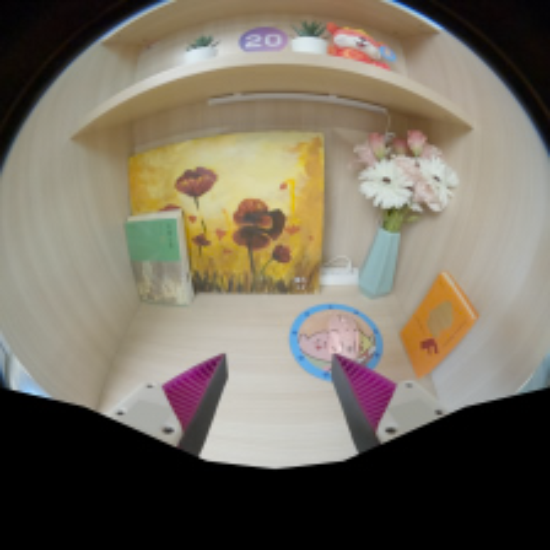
the spot at x=249, y=268 depth estimate (cm)	53.0
the spot at x=165, y=227 distance from viewpoint (cm)	44.6
the spot at x=332, y=337 depth (from camera) (cm)	42.3
viewer distance to the spot at x=352, y=340 (cm)	40.3
the spot at x=278, y=239 z distance from camera (cm)	49.4
farther one between the spot at x=317, y=320 and the spot at x=190, y=357	spot at x=317, y=320
true distance the spot at x=332, y=337 to the spot at x=278, y=239 (cm)	25.0
Euclidean the spot at x=317, y=320–the spot at x=190, y=357 (cm)	30.5
